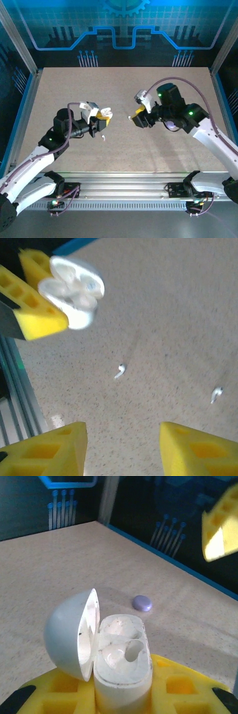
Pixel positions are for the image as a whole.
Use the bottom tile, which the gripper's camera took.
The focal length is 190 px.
Weighing point <23, 560> against point <20, 670> for camera distance, the nearer is point <20, 670>.
The camera is separated from the small lavender disc @ <141, 603> by 48.6 cm.
By my estimate, the white round plastic charging case @ <120, 666> is 6.4 cm from the camera.
